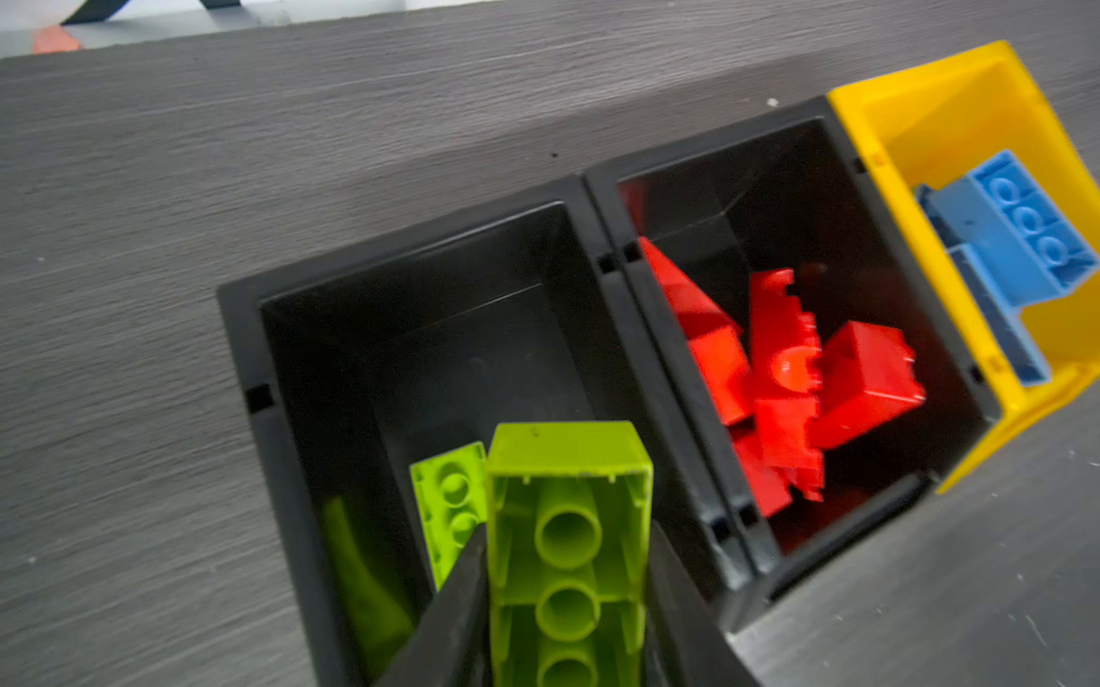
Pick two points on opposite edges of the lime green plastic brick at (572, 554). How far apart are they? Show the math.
Physical size ≈ 3.0 cm
Edge pixels: (487, 554), (647, 554)
Size in pixels = 647 − 487 = 160 px
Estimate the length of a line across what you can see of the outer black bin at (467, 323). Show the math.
Physical size ≈ 11.8 cm
Edge pixels: (268, 485), (667, 380)
Size in pixels = √((667 − 268)² + (485 − 380)²) = 413 px
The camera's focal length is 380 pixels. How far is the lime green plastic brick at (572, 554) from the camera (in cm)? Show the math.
Distance = focal length × physical size / size in pixels = 380 × 3.0 / 160 = 7.1 cm
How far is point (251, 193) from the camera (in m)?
0.20
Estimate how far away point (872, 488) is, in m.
0.17
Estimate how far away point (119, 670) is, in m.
0.15
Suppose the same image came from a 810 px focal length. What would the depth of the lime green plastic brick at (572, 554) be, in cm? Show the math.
Distance = focal length × physical size / size in pixels = 810 × 3.0 / 160 = 15.2 cm
